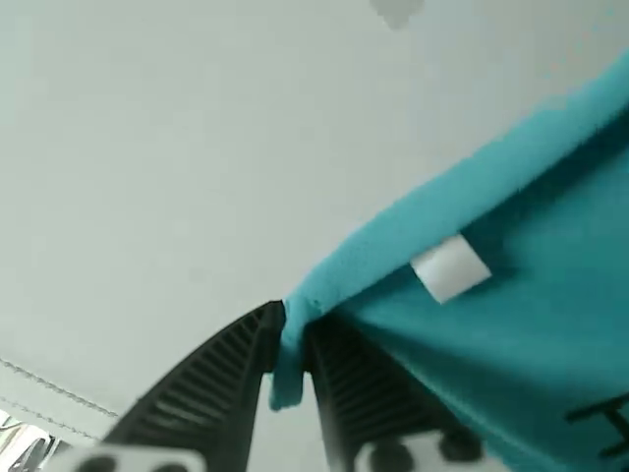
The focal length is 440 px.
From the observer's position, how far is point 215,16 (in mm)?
357

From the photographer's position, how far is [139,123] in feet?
1.308

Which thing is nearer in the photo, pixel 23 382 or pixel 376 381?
pixel 376 381

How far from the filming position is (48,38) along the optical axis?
0.371 metres

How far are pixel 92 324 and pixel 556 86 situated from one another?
1.674 ft

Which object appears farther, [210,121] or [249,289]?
[249,289]

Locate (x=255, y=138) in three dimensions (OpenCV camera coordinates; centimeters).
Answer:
(-5.3, -9.0, 40.1)

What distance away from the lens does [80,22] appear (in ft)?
1.191

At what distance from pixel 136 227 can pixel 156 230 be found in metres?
0.020

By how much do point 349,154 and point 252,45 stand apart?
0.404ft

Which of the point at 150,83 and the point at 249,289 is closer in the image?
the point at 150,83

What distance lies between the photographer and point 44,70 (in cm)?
38.3

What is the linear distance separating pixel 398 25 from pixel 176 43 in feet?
0.597

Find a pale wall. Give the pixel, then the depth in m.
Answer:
(197, 147), 0.407 m

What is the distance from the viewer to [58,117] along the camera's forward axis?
0.401 m

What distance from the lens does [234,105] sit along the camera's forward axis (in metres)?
0.389

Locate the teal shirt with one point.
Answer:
[490,325]

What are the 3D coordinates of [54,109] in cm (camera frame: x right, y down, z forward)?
(-23.1, -11.4, 39.8)

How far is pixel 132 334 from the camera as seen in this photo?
19.50 inches
